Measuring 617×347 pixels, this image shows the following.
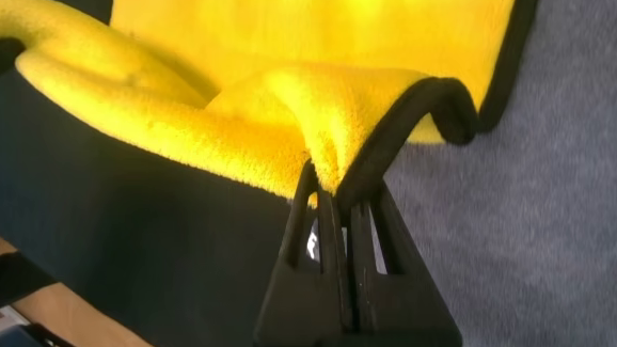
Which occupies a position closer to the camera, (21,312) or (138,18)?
(138,18)

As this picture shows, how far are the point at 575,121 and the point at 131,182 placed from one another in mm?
314

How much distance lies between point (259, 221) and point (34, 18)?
0.586 ft

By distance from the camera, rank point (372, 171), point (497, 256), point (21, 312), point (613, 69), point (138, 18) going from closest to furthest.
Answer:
point (372, 171)
point (613, 69)
point (497, 256)
point (138, 18)
point (21, 312)

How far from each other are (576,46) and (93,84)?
0.240 metres

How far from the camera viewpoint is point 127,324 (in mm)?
335

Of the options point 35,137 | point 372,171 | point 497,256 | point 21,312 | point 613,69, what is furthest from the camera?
point 21,312

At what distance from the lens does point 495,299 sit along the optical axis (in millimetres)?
186

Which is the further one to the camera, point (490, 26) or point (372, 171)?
point (490, 26)

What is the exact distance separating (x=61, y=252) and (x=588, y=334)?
1.464 feet

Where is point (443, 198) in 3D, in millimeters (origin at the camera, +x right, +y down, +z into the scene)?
(76, 14, 195)

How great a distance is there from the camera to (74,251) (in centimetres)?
35.2

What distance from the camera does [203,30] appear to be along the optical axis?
23.2 centimetres

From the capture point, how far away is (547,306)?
7.02 inches

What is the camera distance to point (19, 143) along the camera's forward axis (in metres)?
0.362

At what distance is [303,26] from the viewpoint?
202 millimetres

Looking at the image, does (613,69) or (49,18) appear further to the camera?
(49,18)

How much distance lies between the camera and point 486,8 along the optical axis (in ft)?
0.530

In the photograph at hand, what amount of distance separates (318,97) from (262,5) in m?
0.112

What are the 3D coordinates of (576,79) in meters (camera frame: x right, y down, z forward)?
(0.126, -0.044, 0.161)

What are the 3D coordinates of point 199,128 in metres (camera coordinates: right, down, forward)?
(-0.052, -0.021, 0.165)

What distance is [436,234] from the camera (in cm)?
19.8

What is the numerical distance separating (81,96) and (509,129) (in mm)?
222
